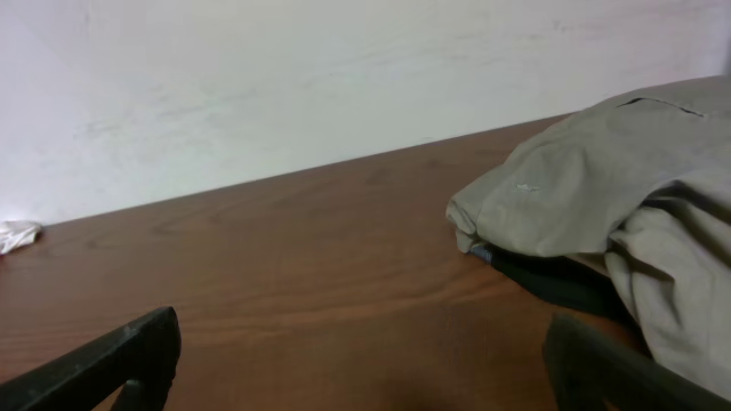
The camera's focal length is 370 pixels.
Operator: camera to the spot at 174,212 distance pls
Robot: 590mm
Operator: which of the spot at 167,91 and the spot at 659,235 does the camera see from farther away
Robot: the spot at 167,91
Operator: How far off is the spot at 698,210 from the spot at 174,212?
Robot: 621mm
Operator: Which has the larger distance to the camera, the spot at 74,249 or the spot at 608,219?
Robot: the spot at 74,249
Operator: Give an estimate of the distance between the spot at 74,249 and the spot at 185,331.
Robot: 338mm
